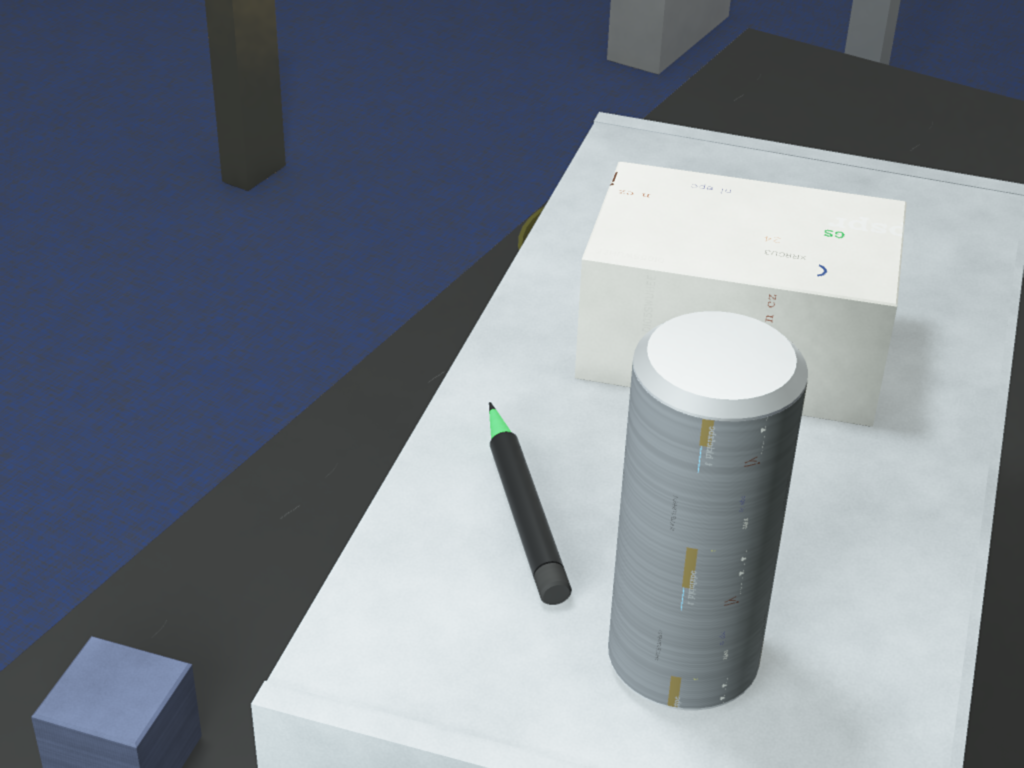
(1) The marker at (528, 513) or the point at (137, 733): which one is nearer the camera?
Solution: The marker at (528, 513)
(2) Given 100 cm, is the can at (702, 505) nearer the camera than that? (Y/N)
Solution: Y
(3) Do you think the cube at (119, 711) or the point at (393, 644) is closer to the camera?
Solution: The point at (393, 644)
